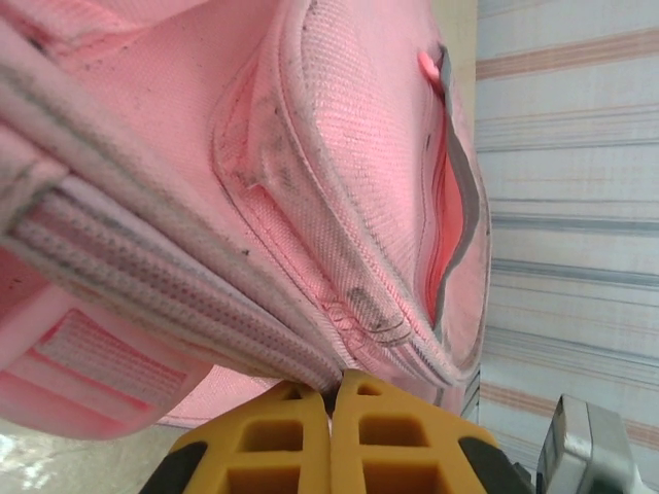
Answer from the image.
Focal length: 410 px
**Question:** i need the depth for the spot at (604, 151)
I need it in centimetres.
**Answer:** 52.8 centimetres

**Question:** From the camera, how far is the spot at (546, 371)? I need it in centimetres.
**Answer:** 62.5 centimetres

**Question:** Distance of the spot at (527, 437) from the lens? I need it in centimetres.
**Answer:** 66.4 centimetres

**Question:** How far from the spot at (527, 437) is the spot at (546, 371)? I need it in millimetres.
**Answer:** 129 millimetres

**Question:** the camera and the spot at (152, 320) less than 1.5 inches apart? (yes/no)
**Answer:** no

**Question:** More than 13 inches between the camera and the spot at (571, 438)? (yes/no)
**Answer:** no

